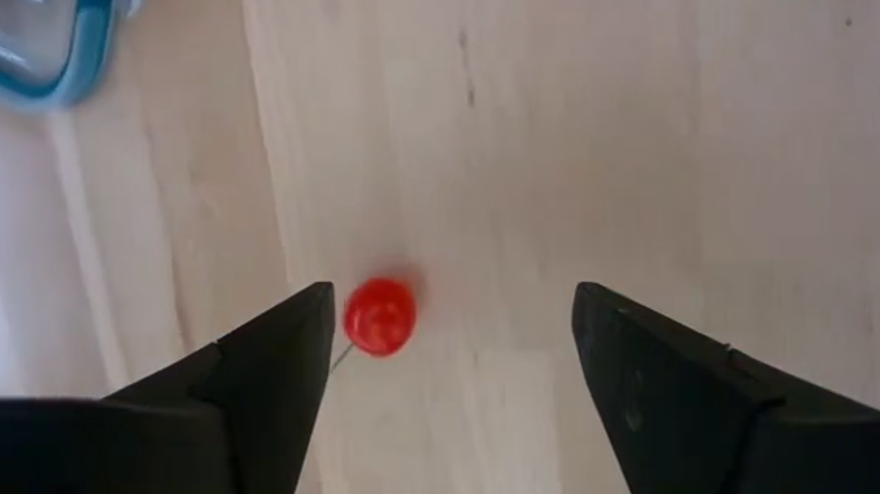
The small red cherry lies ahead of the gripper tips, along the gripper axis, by 0.038 m.
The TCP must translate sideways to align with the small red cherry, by 0.020 m to the left.
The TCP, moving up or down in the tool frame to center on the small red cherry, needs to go 0.023 m down.
